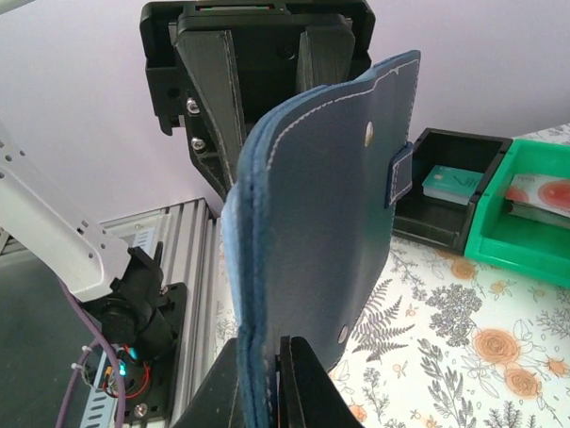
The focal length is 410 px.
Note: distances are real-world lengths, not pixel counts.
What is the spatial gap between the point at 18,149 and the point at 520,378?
52.5 centimetres

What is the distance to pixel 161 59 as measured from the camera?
0.172 meters

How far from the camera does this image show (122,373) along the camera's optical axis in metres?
0.478

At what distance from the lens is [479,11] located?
1.960 ft

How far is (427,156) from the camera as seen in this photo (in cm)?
62.0

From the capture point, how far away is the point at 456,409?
0.396 metres

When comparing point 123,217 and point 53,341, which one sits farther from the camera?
point 123,217

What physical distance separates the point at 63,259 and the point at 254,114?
301 millimetres

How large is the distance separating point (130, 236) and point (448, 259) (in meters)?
0.536

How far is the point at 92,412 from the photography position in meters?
0.478

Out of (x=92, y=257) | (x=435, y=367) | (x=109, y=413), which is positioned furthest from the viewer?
(x=109, y=413)

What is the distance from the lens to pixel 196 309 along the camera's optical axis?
1.866ft

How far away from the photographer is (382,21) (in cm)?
59.3

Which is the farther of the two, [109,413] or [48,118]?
[48,118]

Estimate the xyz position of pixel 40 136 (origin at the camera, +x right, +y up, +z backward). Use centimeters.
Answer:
(-41.0, 13.1, -65.5)

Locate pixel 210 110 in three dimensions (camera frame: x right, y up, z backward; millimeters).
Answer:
(-27, 37, -143)

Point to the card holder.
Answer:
(318, 221)

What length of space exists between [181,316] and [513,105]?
2.093ft
